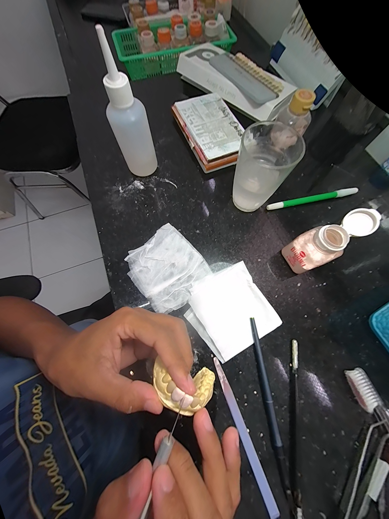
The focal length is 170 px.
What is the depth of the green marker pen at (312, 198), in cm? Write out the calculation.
Edges: (266, 208), (358, 190)
Real size parallel to the image plane ≈ 14.5 cm
Size in pixels = √((358 - 266)² + (208 - 190)²) = 94 px
Depth = focal length · real size / size in pixels = 170 · 14.5 / 94 = 26.2 cm
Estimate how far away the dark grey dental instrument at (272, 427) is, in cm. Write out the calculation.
Edges: (250, 319), (291, 514)
Real size parallel to the image plane ≈ 21.3 cm
Size in pixels = √((291 - 250)² + (514 - 319)²) = 199 px
Depth = focal length · real size / size in pixels = 170 · 21.3 / 199 = 18.2 cm
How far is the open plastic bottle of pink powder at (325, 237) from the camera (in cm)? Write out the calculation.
Edges: (286, 261), (381, 217)
Real size parallel to the image plane ≈ 12.6 cm
Size in pixels = √((381 - 286)² + (261 - 217)²) = 105 px
Depth = focal length · real size / size in pixels = 170 · 12.6 / 105 = 20.4 cm
